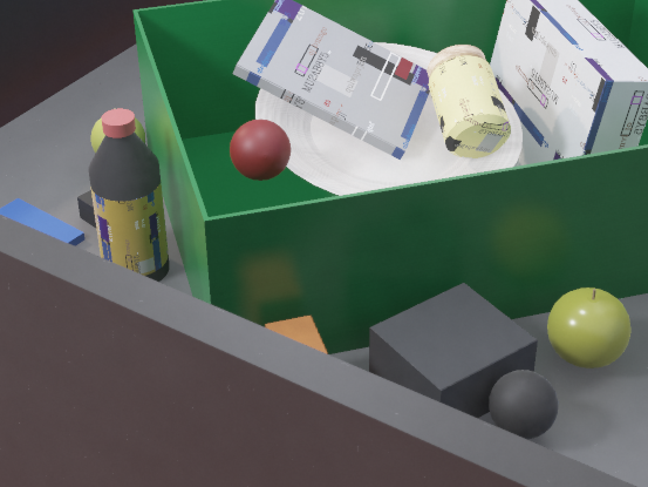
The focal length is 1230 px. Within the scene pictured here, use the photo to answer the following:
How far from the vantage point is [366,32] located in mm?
1390

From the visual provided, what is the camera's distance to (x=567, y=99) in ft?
3.997

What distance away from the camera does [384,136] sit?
1.196 m

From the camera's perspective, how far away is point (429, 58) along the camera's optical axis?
1310 millimetres

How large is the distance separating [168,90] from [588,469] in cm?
100.6

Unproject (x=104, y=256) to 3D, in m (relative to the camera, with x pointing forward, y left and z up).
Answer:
(1.183, 0.211, -0.012)

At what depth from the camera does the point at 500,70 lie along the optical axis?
135.6 cm

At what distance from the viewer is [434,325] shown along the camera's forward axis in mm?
1059

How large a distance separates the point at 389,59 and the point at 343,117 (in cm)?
11.2

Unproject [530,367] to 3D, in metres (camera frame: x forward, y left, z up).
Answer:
(1.059, -0.177, -0.106)

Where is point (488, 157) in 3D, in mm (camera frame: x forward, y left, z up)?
(1205, -161, 84)

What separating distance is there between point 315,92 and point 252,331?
73.6cm

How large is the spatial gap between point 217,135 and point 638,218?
0.512 metres

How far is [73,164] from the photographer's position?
4.499ft

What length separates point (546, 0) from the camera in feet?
4.247

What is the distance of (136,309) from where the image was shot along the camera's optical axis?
19.57 inches
